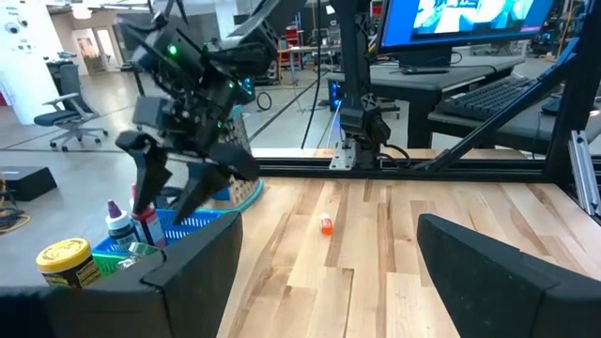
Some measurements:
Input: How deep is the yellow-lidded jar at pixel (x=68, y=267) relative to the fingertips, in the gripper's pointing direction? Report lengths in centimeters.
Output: 17.5
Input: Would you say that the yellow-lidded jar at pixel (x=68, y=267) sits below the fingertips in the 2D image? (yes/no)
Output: yes
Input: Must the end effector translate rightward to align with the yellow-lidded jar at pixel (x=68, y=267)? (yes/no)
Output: no
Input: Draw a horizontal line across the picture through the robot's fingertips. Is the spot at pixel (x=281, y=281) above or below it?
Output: below
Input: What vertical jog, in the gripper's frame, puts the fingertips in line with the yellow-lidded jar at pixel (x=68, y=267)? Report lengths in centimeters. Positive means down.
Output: 15.4
